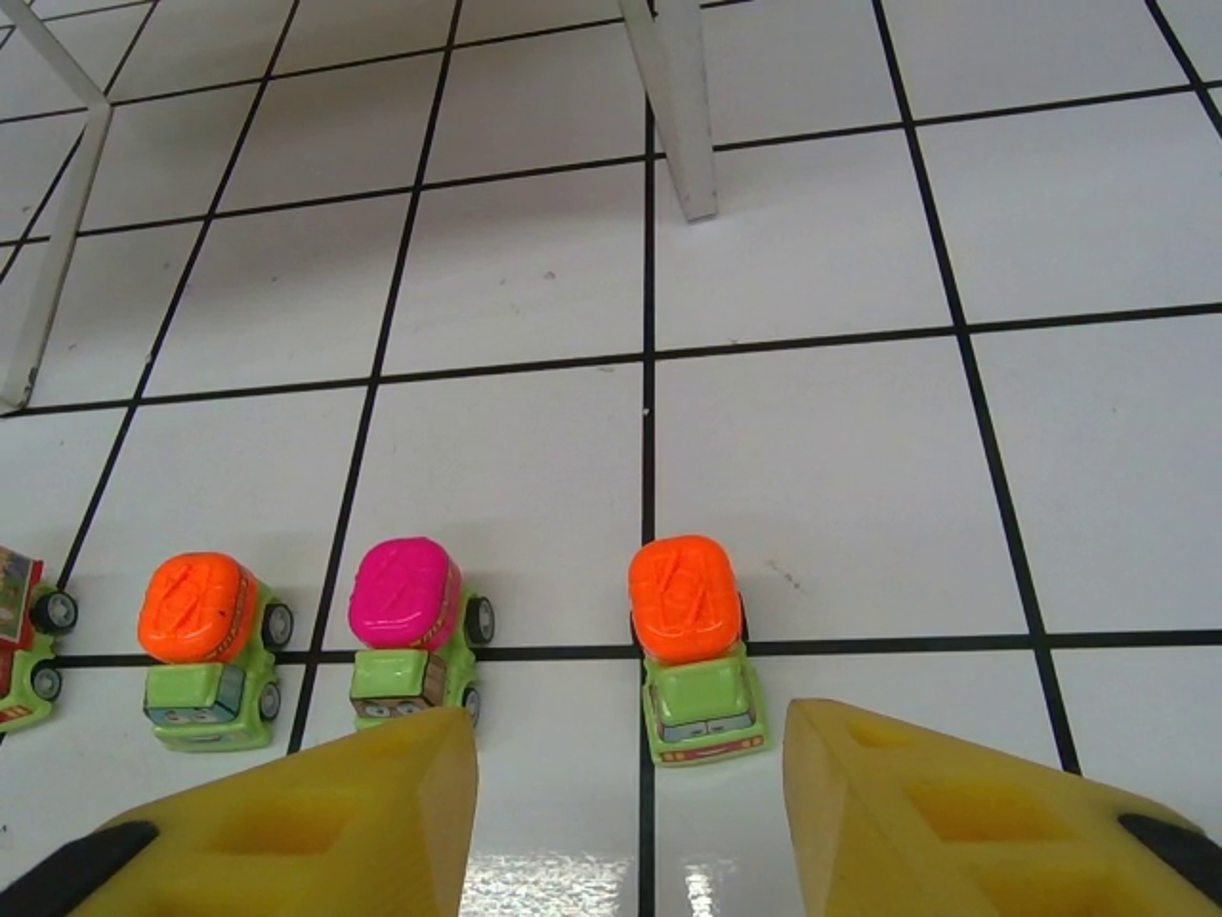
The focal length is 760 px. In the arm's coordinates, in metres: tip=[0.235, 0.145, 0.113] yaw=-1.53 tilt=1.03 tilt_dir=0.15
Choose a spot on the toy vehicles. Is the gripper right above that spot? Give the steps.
Toy vehicles: at (684, 660)
Where the gripper would land: (708, 834)
Error right in the image ~ 0.000 m
Error up in the image ~ 0.034 m
Image right, in the arm's axes = (cos(yaw), sin(yaw)) = (cos(-1.53), sin(-1.53)) = (0.041, -0.999)
Image up, in the arm's axes = (-sin(yaw), cos(yaw)) = (0.999, 0.041)
Move = error right * image right + error up * image up = 0.000 * (0.041, -0.999) + 0.034 * (0.999, 0.041) = (0.034, 0.001) m
New position = tip + move = (0.235, 0.145) + (0.034, 0.001) = (0.269, 0.146) m
Length of the move = sqrt(0.034**2 + 0.001**2) = 0.034 m
Lined up (within 0.02 m)? 0.034 >= 0.02, so no
